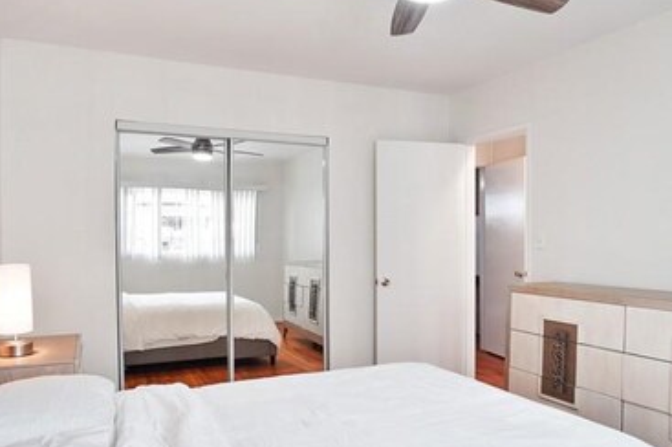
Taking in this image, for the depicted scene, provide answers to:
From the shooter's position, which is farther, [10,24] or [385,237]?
[385,237]

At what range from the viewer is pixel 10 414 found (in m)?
1.57

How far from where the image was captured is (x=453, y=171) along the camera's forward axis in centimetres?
451

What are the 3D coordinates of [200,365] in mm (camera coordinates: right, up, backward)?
(-969, -1032, -3989)

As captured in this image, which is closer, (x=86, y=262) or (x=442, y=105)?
(x=86, y=262)

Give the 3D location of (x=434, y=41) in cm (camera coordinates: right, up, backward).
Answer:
(63, 114, -347)

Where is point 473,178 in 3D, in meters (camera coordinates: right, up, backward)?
(1.17, 0.37, -4.60)

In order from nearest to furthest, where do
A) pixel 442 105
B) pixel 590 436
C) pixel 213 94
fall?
pixel 590 436 → pixel 213 94 → pixel 442 105

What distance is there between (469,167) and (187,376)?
108 inches

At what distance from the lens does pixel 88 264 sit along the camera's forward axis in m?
3.72

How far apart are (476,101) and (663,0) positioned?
5.76 feet

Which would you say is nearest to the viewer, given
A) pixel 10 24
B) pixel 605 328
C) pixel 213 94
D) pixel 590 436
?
pixel 590 436

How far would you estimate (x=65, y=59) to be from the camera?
3.70 m

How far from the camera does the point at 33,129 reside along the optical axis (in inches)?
143

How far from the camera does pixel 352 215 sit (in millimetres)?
4432

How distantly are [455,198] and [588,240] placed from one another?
1304mm

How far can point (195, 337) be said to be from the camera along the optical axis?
13.1 ft

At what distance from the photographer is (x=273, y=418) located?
1.96m

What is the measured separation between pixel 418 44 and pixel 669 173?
5.49ft

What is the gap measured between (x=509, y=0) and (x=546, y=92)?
1.60m

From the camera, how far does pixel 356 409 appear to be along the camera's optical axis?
2048 millimetres

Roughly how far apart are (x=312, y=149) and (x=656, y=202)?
2457 mm
